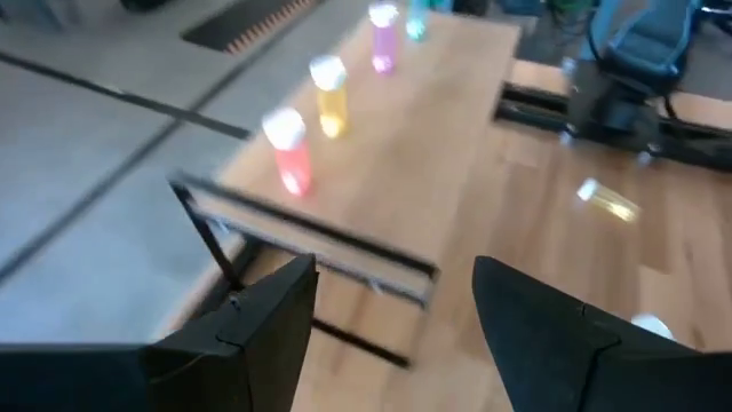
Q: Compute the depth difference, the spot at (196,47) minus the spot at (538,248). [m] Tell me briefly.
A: Close to 1.99 m.
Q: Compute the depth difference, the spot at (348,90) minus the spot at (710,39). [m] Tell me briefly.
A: Close to -1.86 m.
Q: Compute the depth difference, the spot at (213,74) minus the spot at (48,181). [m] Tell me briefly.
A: Close to 0.53 m.
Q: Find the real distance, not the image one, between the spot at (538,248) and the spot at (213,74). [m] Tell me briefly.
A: approx 2.28 m
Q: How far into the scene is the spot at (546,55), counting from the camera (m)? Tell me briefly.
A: Approximately 2.11 m.
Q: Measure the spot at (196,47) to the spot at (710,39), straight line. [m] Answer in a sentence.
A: I'd say 3.23 m.
